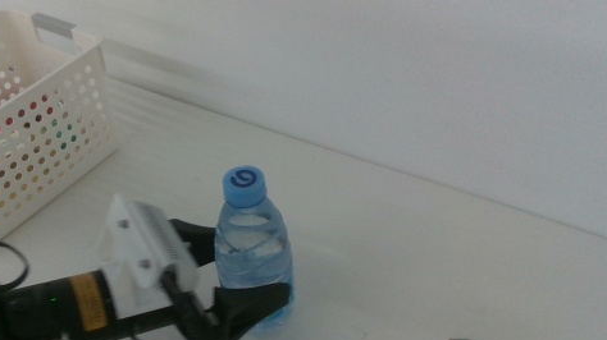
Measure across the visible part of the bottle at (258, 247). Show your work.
Actual size ≈ 5.9 cm
Endpoints: (215, 256), (288, 241)
Size in the image = √((288 - 215)² + (256 - 241)²) = 75 px
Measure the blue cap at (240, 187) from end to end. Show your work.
Actual size ≈ 3.0 cm
Endpoints: (223, 190), (265, 183)
Size in the image = √((265 - 223)² + (190 - 183)²) = 43 px
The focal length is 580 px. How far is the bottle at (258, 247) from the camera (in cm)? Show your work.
Distance from the camera = focal length × actual size / size in the image = 580 × 5.9 / 75 = 45.6 cm
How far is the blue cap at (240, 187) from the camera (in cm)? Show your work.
Distance from the camera = focal length × actual size / size in the image = 580 × 3.0 / 43 = 40.5 cm
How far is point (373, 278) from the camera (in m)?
0.565
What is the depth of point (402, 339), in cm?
51.4
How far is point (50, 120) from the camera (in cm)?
61.0
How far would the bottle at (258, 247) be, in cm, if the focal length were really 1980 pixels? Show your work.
Distance from the camera = focal length × actual size / size in the image = 1980 × 5.9 / 75 = 155.8 cm
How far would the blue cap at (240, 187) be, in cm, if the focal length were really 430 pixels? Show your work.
Distance from the camera = focal length × actual size / size in the image = 430 × 3.0 / 43 = 30.0 cm
